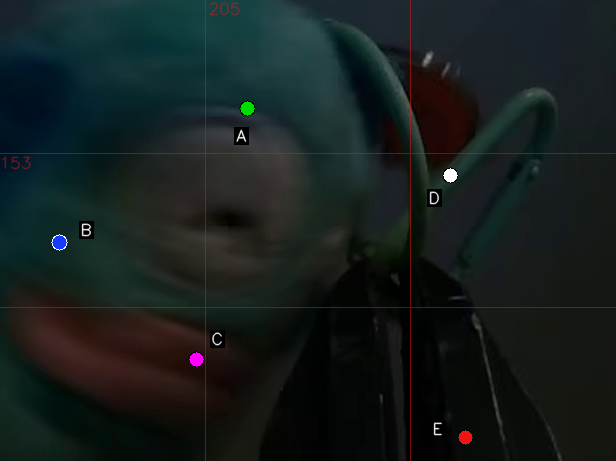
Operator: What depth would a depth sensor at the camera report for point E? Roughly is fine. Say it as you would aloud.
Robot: seven centimetres
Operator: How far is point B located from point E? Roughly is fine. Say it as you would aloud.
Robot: six centimetres
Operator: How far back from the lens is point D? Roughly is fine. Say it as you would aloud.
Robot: eleven centimetres
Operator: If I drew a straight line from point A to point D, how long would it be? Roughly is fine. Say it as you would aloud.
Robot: four centimetres
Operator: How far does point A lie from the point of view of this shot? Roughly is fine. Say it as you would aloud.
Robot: nine centimetres
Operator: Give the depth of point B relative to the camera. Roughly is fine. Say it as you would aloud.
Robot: ten centimetres
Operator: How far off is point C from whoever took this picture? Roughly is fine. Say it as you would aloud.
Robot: ten centimetres
